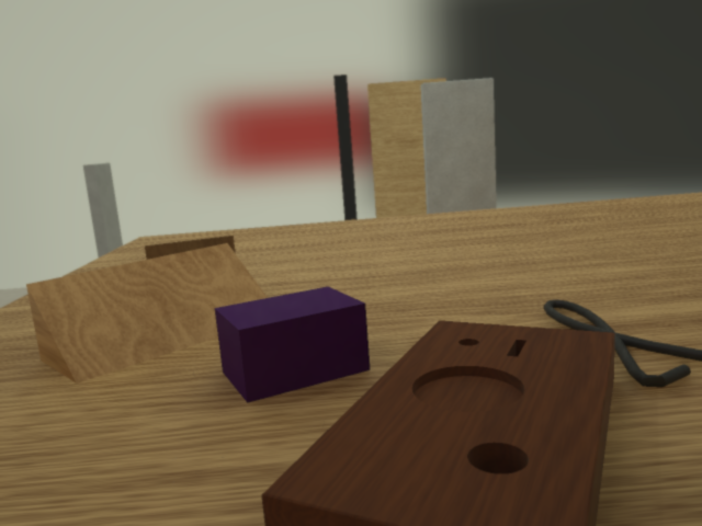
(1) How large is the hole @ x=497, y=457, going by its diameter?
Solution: ~18mm.
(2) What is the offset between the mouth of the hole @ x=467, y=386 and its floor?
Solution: ~5mm.
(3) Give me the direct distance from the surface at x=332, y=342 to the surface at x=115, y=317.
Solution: ~152mm.
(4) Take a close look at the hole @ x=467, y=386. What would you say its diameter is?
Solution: ~43mm.
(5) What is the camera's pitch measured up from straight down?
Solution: ~78°.
